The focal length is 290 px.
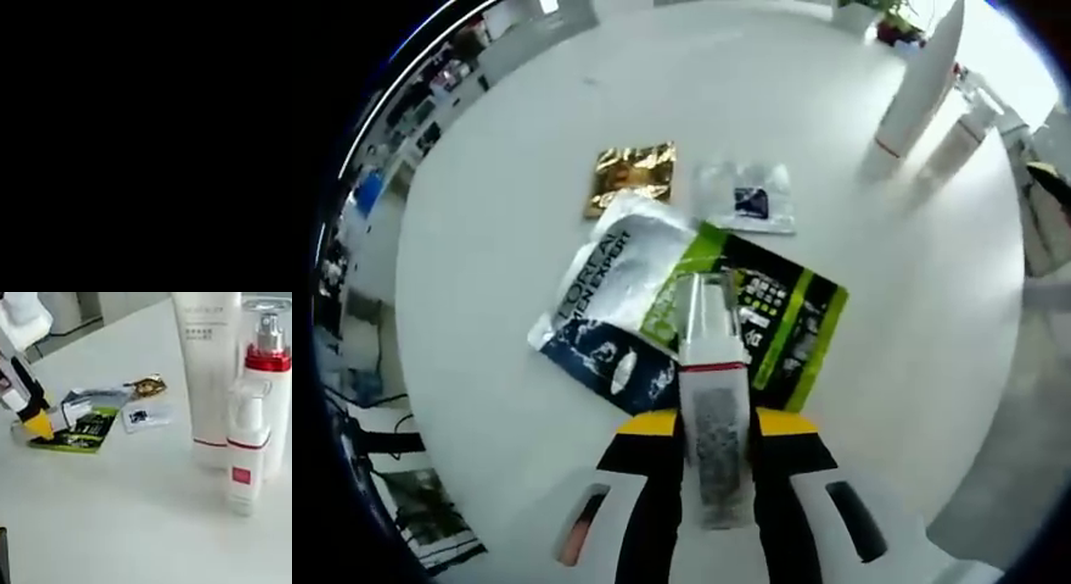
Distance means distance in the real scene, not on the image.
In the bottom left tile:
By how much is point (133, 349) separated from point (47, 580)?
527mm

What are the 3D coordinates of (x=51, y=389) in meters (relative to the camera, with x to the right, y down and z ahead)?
(-0.177, -0.087, 0.521)

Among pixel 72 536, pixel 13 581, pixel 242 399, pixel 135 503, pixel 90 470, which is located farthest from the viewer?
pixel 90 470

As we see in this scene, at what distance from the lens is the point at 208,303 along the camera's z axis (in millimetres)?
206

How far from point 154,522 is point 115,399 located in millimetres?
241

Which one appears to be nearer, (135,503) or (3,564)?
(3,564)

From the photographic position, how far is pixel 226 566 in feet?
0.67

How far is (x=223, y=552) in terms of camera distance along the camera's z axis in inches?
8.49

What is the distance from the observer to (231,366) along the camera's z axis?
226 mm

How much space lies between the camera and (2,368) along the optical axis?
29.4cm

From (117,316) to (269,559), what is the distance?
3044mm

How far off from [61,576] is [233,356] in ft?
0.76

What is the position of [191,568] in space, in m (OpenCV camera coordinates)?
(0.034, 0.103, 0.211)

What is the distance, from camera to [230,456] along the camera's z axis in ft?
0.69

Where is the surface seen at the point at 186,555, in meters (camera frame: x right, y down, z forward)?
(0.031, 0.096, 0.220)

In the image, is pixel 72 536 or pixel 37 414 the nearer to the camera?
pixel 72 536

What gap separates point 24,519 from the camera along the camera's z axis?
0.28 meters

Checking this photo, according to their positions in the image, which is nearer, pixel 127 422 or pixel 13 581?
pixel 13 581

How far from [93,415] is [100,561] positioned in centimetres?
23.3

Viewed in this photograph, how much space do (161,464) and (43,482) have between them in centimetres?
13.5

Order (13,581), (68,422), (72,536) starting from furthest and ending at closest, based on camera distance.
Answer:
1. (68,422)
2. (72,536)
3. (13,581)

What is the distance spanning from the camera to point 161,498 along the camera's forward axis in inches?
10.84

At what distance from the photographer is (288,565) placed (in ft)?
0.63
